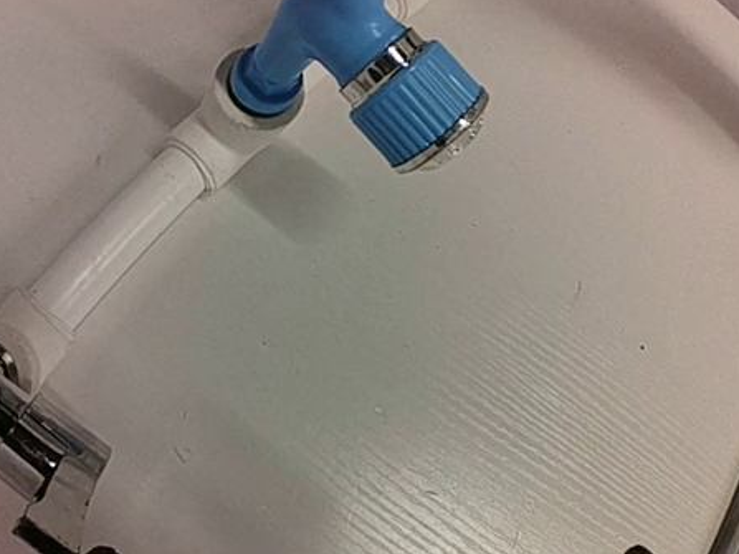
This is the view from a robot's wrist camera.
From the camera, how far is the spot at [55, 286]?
20.0 centimetres
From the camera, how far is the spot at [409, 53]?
15.7 centimetres
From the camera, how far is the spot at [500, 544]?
22.6 centimetres
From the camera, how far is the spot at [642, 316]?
28.0 centimetres
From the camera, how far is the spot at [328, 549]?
21.3 centimetres
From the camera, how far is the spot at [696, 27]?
39.2 centimetres
